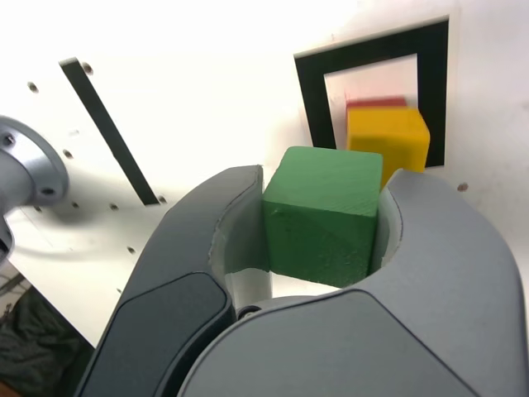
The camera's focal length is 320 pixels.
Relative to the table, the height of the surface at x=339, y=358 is 21.3 cm.
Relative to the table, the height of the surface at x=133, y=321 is 20.9 cm.
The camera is 24.1 cm above the table.
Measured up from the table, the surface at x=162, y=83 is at 0.0 cm.
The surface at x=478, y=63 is 0.0 cm above the table.
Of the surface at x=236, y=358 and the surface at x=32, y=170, the surface at x=32, y=170 is lower.
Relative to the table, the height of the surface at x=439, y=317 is 20.3 cm.
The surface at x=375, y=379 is 21.5 cm above the table.
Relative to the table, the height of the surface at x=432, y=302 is 20.0 cm.
